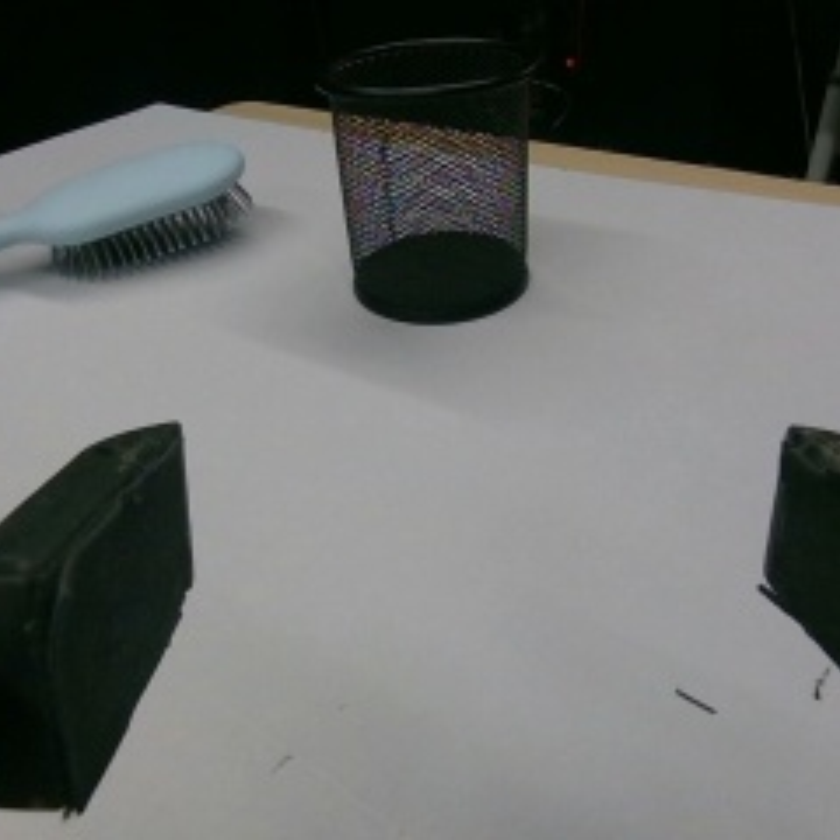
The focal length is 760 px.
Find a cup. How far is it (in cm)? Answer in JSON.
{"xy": [432, 96], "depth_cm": 27.2}
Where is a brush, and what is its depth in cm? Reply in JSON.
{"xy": [152, 204], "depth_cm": 37.7}
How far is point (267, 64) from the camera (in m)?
1.49
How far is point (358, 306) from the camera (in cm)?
35.2
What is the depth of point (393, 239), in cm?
31.3
